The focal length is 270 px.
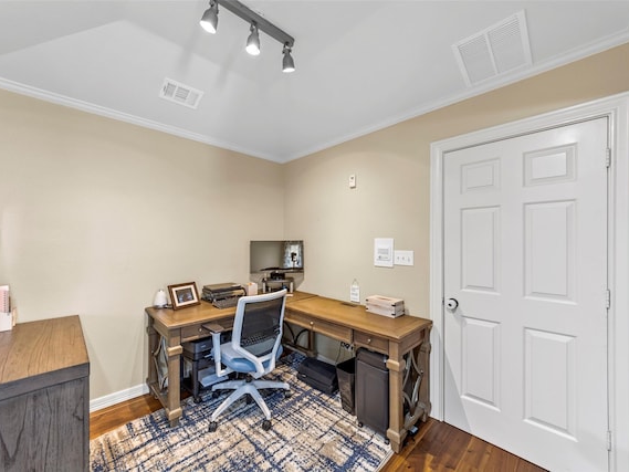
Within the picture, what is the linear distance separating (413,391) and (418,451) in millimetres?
374

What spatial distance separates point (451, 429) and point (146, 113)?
3474mm

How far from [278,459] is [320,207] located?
7.25ft

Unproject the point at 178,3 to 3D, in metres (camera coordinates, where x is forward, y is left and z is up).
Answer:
(1.42, 0.73, 1.24)

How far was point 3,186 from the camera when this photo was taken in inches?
69.6

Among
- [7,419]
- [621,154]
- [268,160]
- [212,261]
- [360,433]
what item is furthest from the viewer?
[268,160]

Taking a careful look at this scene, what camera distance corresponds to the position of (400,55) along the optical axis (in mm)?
1775

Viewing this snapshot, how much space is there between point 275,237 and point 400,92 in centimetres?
209

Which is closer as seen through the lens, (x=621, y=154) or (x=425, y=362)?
(x=621, y=154)

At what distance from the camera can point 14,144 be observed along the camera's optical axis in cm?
181

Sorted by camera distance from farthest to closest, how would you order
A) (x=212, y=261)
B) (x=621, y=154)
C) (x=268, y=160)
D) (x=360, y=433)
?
(x=268, y=160) → (x=212, y=261) → (x=360, y=433) → (x=621, y=154)

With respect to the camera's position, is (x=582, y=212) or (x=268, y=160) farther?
(x=268, y=160)

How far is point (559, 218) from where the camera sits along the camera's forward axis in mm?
1632

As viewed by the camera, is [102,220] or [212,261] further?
[212,261]

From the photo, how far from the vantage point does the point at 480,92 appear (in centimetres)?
192

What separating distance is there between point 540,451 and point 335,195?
242 cm

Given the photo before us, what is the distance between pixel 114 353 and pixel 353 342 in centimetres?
198

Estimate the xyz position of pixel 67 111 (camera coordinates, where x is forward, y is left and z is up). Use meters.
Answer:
(2.00, 1.88, 0.95)

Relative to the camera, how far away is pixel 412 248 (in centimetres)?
225

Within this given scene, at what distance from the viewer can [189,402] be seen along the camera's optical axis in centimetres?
224

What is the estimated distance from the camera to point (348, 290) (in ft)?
8.92

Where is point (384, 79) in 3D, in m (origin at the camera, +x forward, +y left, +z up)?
(1.97, -0.50, 1.14)

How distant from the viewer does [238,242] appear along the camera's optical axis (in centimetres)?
302
